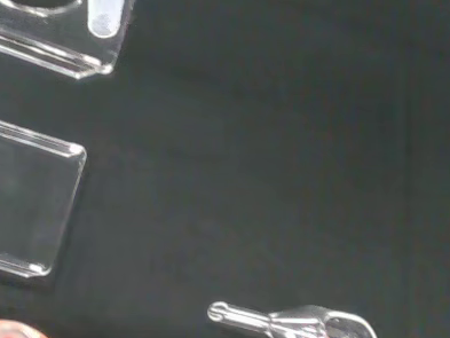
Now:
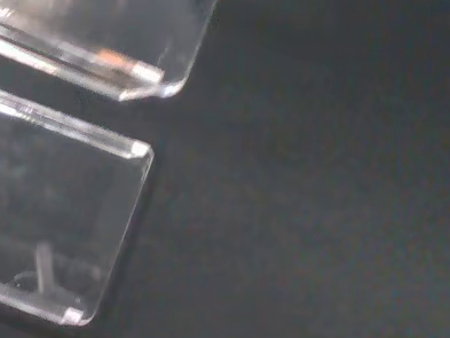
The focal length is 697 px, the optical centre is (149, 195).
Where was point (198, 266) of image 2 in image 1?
[126, 229]
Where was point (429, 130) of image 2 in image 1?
[285, 126]
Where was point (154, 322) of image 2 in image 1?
[96, 269]
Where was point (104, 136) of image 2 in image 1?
[48, 141]
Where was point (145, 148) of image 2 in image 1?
[80, 148]
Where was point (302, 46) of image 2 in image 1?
[189, 71]
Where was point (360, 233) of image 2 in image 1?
[241, 200]
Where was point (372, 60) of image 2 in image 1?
[240, 79]
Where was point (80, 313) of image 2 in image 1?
[40, 266]
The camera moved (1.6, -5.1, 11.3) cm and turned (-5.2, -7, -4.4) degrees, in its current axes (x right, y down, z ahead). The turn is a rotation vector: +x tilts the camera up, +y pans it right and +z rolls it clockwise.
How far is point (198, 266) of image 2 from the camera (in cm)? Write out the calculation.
Same point in image 1: (126, 229)
Lens distortion: small
Corrected for the turn = (126, 229) rotated by (5.2, 7, 4.4) degrees = (211, 167)
Parallax in y = 167 - 266 = -99 px
Pixels from centre = 167 - 195 = -28 px
Depth = (focal length * move down - pixels from centre * move ahead) / parallax = (697 * (-5.1) - (-28) * 11.3) / (-99) = (-3554.7 - (-316.4)) / (-99) = -3238.3 / (-99) = 32.7 cm
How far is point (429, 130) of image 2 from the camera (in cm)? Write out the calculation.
Same point in image 1: (285, 126)
Lens distortion: small
Corrected for the turn = (285, 126) rotated by (5.2, 7, 4.4) degrees = (386, 73)
Parallax in y = 73 - 130 = -57 px
Pixels from centre = 73 - 195 = -122 px
Depth = (focal length * move down - pixels from centre * move ahead) / parallax = (697 * (-5.1) - (-122) * 11.3) / (-57) = (-3554.7 - (-1378.6)) / (-57) = -2176.1 / (-57) = 38.2 cm
